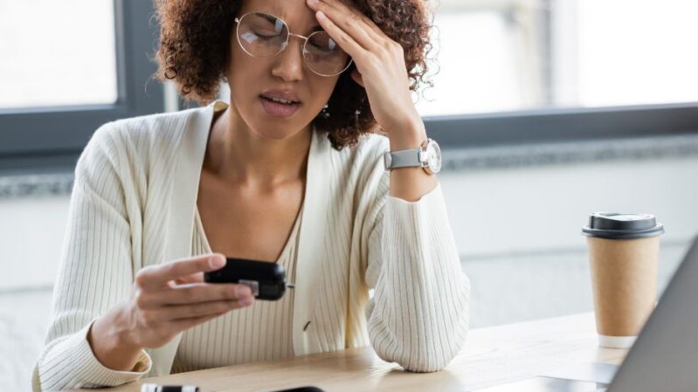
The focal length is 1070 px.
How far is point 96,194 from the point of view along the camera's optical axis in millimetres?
1542

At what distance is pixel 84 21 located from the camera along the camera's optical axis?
8.13ft

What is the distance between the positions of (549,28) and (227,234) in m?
1.59

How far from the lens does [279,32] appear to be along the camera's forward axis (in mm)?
1502

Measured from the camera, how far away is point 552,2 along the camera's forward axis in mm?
2935

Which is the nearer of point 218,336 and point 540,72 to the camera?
point 218,336

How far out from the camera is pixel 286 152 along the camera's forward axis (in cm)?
171

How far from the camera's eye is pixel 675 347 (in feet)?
3.15

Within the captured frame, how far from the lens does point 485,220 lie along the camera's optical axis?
8.87ft

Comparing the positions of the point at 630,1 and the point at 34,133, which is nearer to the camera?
the point at 34,133

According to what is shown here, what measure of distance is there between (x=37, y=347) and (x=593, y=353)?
1.37 metres

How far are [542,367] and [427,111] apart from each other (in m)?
1.55

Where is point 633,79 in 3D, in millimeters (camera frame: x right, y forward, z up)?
(799, 3005, 326)

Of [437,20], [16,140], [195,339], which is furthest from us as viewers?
[437,20]

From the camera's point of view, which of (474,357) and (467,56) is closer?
(474,357)

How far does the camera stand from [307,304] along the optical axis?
1631 millimetres

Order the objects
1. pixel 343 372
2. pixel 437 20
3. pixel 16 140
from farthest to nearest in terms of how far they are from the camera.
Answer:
pixel 437 20 → pixel 16 140 → pixel 343 372

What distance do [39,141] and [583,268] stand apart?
141 centimetres

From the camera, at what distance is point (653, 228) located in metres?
1.46

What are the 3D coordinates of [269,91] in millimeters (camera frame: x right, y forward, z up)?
(-113, 1521, 149)

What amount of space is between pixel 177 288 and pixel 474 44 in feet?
6.29

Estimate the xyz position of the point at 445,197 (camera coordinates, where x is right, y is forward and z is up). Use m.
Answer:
(0.24, 2.65, 0.00)

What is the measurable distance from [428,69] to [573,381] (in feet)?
2.20
